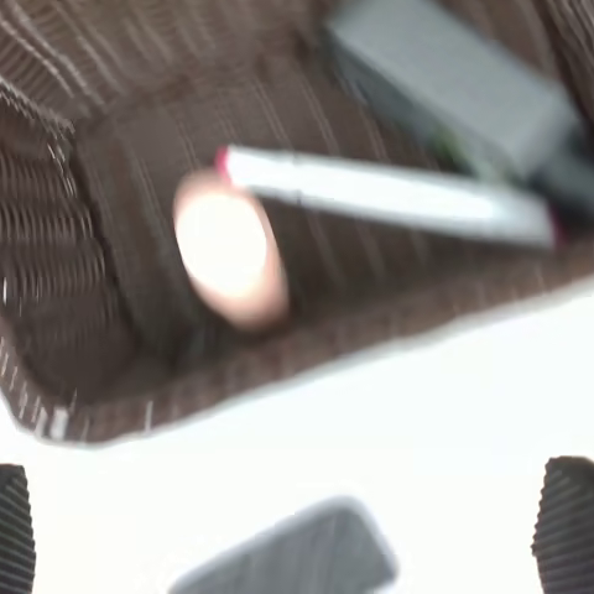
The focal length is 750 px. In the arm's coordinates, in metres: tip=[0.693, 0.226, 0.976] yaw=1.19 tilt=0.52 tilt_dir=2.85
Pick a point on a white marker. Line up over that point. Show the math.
White marker: pixel (441, 203)
Where the gripper would land: (293, 422)
Offset right in the image ≈ 0.062 m
Offset up in the image ≈ 0.090 m
Image right, in the arm's axes = (cos(yaw), sin(yaw)) = (cos(1.19), sin(1.19)) = (0.372, 0.928)
Image up, in the arm's axes = (-sin(yaw), cos(yaw)) = (-0.928, 0.372)
Move = offset right · image right + offset up · image up = 0.062 · (0.372, 0.928) + 0.090 · (-0.928, 0.372) = (-0.060, 0.091) m
Target = tip + move = (0.693, 0.226) + (-0.060, 0.091) = (0.633, 0.317) m
Distance to move = √((-0.060)² + 0.091²) = 0.109 m
Lined up before moving (within 0.02 m)? 0.109 ≥ 0.02, so no
